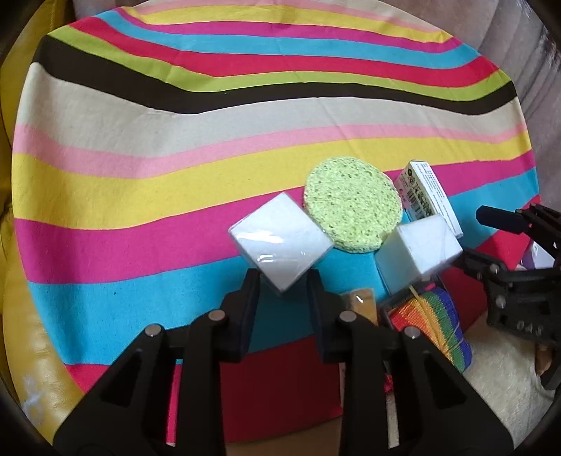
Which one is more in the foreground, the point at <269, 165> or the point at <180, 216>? The point at <180, 216>.
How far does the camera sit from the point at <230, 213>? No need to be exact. Approximately 15 cm.
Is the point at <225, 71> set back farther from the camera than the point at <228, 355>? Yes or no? Yes.
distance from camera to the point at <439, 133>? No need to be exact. Approximately 24 cm.
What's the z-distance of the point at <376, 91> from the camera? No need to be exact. Approximately 26 cm.
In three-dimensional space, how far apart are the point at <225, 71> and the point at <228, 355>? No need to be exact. Approximately 32 cm.
